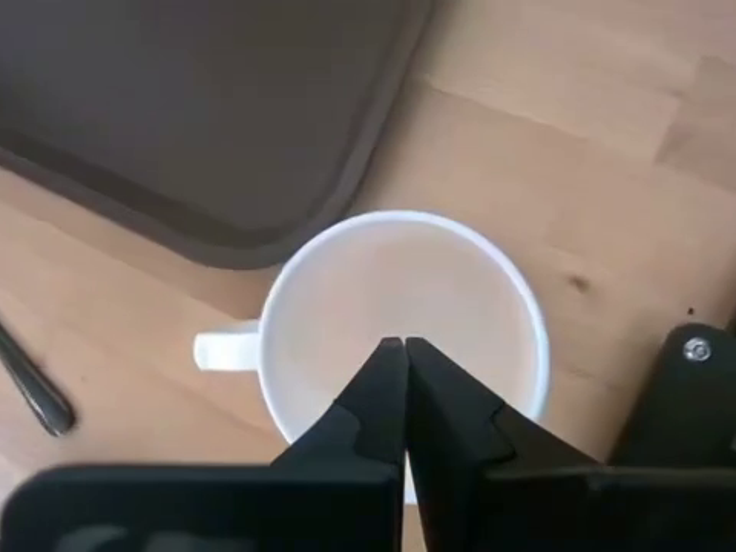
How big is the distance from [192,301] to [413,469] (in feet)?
0.66

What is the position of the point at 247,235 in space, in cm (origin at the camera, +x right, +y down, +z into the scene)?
(-5.9, -2.0, 24.2)

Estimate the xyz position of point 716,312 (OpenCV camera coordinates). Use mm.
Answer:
(144, 15, 206)

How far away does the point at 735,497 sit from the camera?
0.04 meters

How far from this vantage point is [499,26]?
0.22m

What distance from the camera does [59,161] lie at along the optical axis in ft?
0.87

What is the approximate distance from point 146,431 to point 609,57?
29.4cm

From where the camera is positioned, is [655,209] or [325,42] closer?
[655,209]

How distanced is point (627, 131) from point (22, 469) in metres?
0.37

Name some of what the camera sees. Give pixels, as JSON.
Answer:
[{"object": "white mug", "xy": [402, 330]}]

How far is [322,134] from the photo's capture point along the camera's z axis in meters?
0.24

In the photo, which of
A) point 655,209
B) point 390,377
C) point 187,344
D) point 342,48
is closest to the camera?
point 390,377

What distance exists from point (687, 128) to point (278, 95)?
0.18m

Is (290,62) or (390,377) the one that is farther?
(290,62)

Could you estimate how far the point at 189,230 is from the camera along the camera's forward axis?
240mm

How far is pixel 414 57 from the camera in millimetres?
230

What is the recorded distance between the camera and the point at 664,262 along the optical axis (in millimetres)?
210

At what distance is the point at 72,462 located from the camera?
0.28 metres
